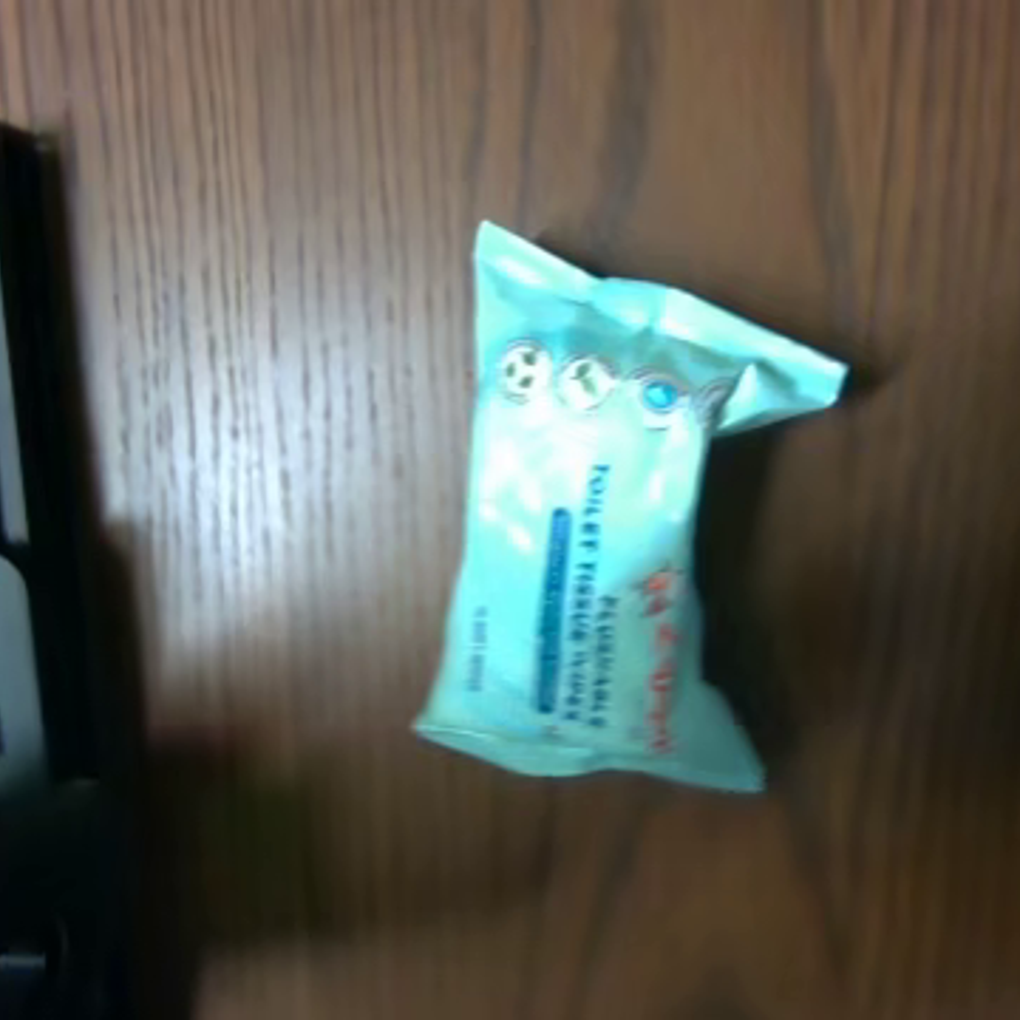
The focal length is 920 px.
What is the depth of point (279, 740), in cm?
25.0
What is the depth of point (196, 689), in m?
0.25
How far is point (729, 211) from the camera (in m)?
0.22
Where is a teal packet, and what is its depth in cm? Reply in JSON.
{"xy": [624, 372], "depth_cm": 18.7}
